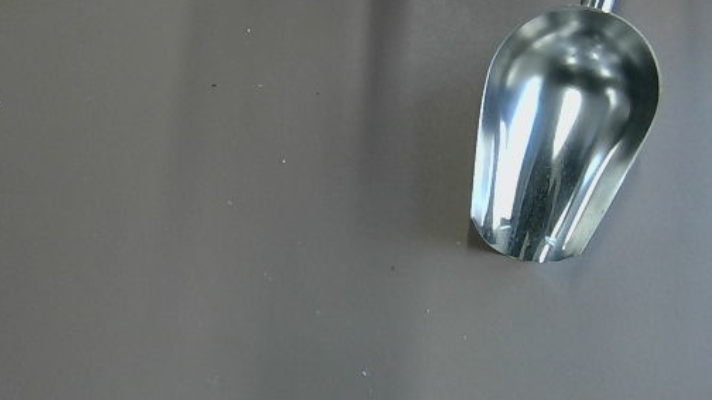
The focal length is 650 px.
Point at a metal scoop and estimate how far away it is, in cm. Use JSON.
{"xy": [572, 79], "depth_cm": 38.7}
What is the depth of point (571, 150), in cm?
38.1
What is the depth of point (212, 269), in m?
0.407
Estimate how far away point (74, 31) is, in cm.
44.4
